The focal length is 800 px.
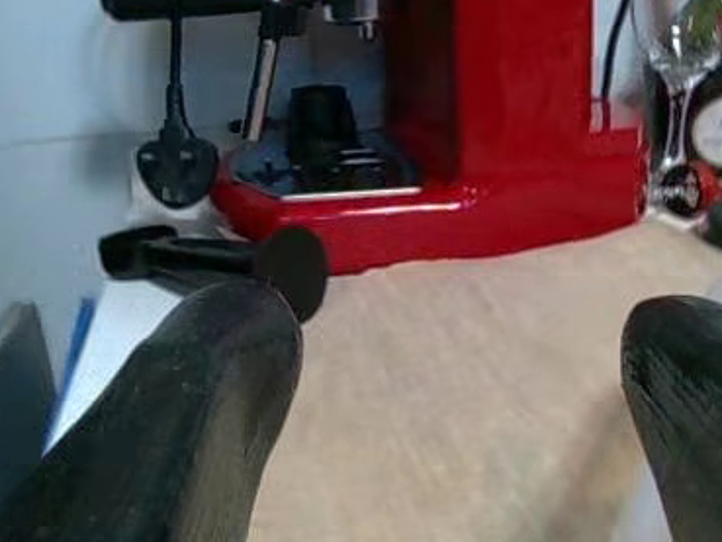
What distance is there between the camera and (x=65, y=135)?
57.3 centimetres

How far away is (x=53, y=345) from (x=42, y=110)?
182mm

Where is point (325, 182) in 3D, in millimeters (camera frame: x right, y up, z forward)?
(-21, 51, 466)

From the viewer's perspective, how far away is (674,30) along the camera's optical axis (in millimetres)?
532

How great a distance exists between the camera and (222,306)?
0.090m

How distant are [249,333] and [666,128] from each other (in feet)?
1.752

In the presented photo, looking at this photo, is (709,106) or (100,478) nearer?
(100,478)

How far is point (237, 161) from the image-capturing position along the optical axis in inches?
19.73

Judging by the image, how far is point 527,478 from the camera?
24.8 cm

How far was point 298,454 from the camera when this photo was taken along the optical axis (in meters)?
0.271

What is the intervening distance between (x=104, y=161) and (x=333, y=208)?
0.246 m

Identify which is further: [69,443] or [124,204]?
[124,204]

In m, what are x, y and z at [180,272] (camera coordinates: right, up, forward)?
(-0.092, -0.001, 0.407)

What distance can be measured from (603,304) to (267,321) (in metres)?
0.300

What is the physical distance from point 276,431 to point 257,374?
1.4 cm

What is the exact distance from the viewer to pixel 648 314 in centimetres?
9.7

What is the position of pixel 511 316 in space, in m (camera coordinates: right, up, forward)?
(0.069, -0.021, 0.362)

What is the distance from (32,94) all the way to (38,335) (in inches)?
7.06

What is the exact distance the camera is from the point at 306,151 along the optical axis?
1.725ft

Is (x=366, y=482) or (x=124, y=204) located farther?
(x=124, y=204)

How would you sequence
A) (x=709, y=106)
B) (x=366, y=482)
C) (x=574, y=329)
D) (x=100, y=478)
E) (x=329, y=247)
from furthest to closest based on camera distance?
(x=709, y=106)
(x=329, y=247)
(x=574, y=329)
(x=366, y=482)
(x=100, y=478)

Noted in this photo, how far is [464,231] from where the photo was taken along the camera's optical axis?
0.427 meters

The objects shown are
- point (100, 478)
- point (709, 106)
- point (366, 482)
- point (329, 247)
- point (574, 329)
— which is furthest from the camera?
point (709, 106)
